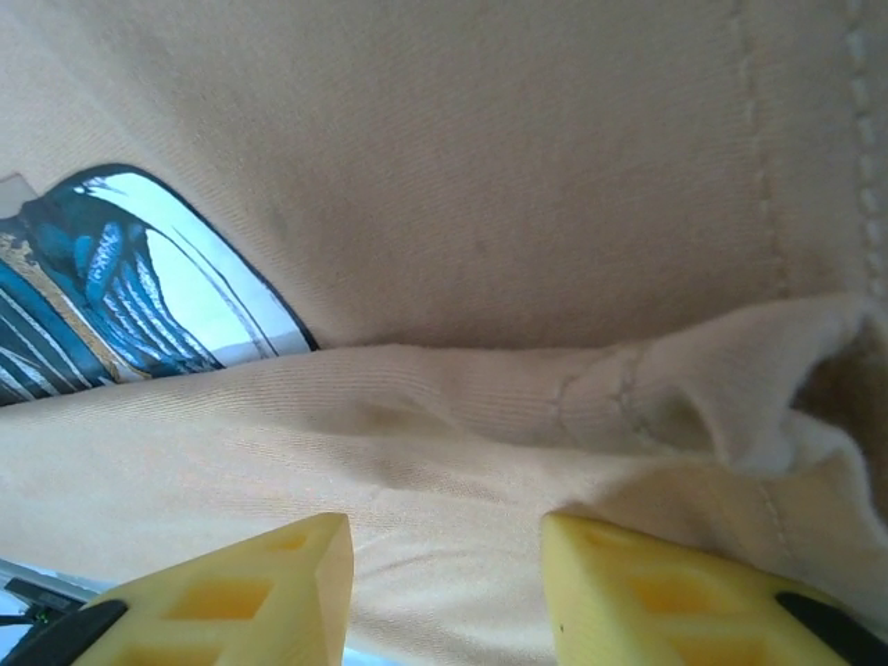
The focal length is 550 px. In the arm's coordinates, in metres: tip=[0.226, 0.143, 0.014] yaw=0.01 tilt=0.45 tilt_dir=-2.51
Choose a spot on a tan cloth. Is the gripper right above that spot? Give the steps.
Tan cloth: pixel (519, 176)
Going straight down, the gripper lands at: (454, 520)
Error right in the picture ≈ 0.006 m
Error up in the picture ≈ 0.063 m
Picture right, in the arm's axes = (cos(yaw), sin(yaw)) = (cos(0.01), sin(0.01)) = (1.000, 0.010)
Picture up, in the arm's axes = (-sin(yaw), cos(yaw)) = (-0.010, 1.000)
Move = error right × picture right + error up × picture up = 0.006 × (1.000, 0.010) + 0.063 × (-0.010, 1.000) = (0.005, 0.063) m
Goal = tip + move = (0.226, 0.143) + (0.005, 0.063) = (0.231, 0.206) m
Distance to move = √(0.005² + 0.063²) = 0.063 m
Lined up (within 0.02 m)? 0.063 ≥ 0.02, so no
